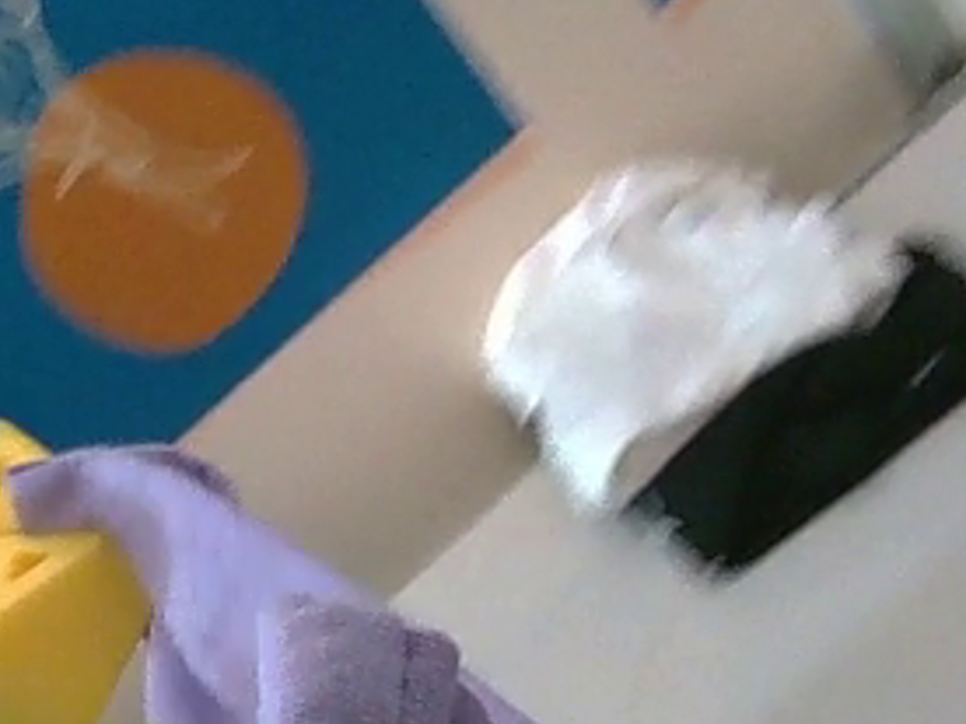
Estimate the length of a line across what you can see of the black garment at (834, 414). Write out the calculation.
Actual size: about 6.1 cm
Edges: (786, 360), (881, 467)
Size in the image = sqrt((881 - 786)^2 + (467 - 360)^2) = 143 px
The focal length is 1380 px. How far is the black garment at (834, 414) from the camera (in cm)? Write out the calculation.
Distance from the camera = focal length * actual size / size in the image = 1380 * 6.1 / 143 = 58.9 cm
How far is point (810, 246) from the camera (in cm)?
63.5
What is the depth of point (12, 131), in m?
0.720
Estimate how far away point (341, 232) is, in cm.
78.7
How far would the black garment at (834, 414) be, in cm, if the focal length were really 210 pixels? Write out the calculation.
Distance from the camera = focal length * actual size / size in the image = 210 * 6.1 / 143 = 9.0 cm
